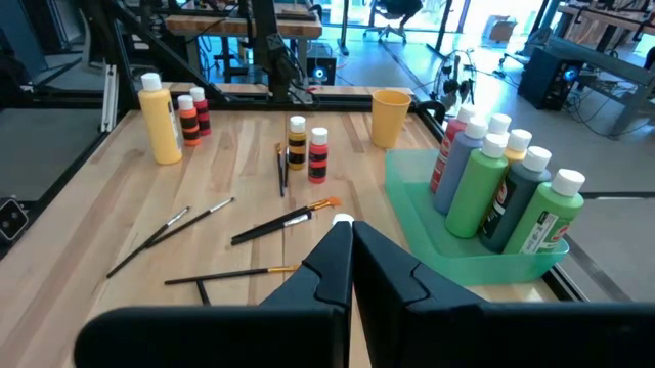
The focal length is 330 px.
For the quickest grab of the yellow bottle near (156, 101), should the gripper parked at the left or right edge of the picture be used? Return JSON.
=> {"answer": "left"}
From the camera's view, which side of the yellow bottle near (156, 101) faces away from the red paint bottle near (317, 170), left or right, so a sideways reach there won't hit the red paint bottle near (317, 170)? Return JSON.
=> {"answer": "left"}
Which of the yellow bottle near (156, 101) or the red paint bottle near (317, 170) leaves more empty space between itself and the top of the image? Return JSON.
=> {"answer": "the red paint bottle"}
